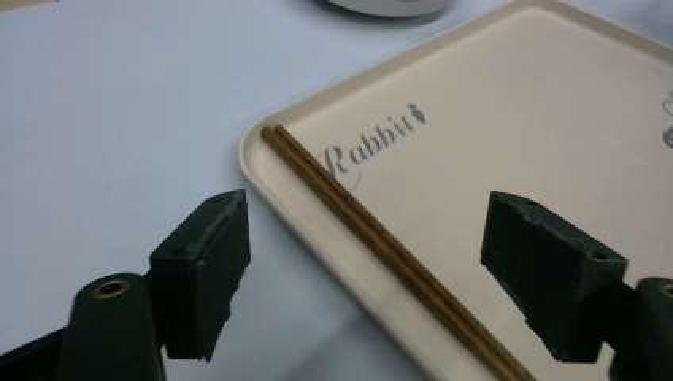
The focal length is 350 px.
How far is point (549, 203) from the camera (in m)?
0.205
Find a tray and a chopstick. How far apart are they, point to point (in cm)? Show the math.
Tray: at (519, 107), depth ~ 26.0 cm
Chopstick: at (440, 302), depth ~ 16.1 cm
Difference across the image ~ 14.7 cm
Depth difference = 26.0 - 16.1 = 9.9 cm
Total distance = sqrt(difference across the image**2 + depth difference**2) = sqrt(14.7**2 + 9.9**2) = 17.7 cm
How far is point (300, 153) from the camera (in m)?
0.208
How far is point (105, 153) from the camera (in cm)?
20.4
